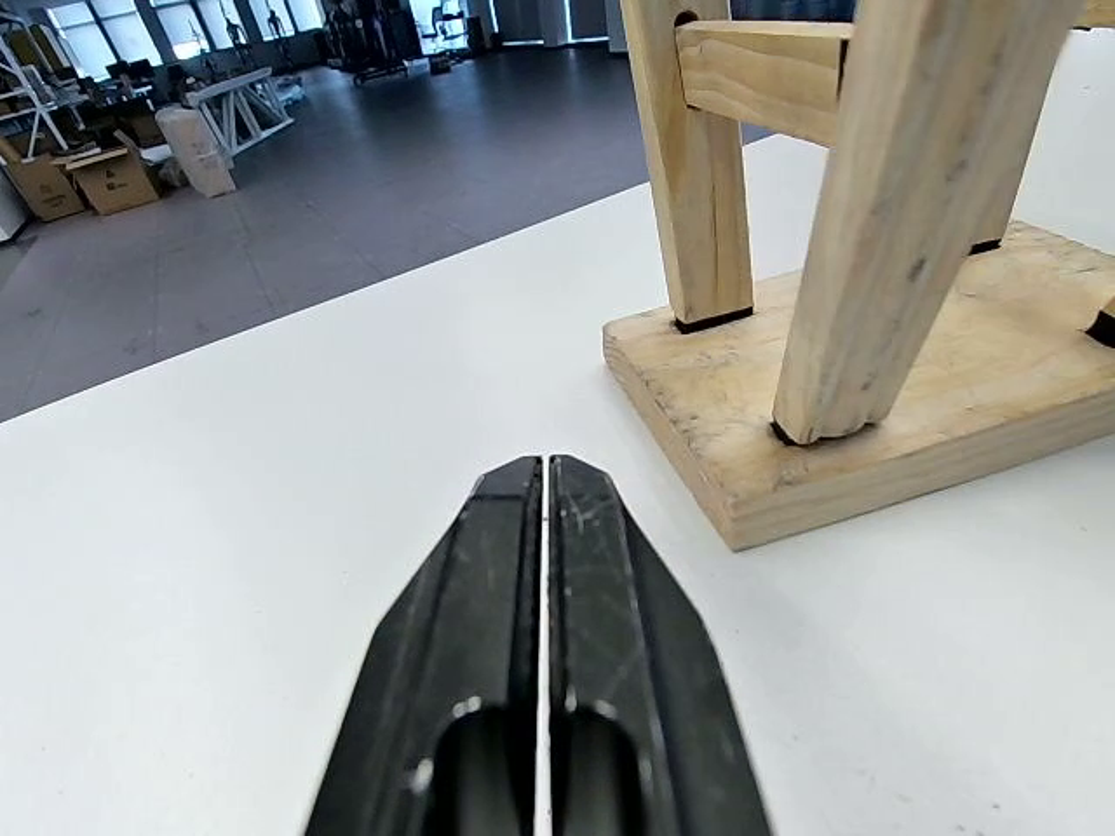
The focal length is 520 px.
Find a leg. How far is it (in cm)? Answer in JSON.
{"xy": [694, 161], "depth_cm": 21.7}
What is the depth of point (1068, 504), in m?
0.181
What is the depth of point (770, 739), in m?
0.143
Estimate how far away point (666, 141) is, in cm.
21.2
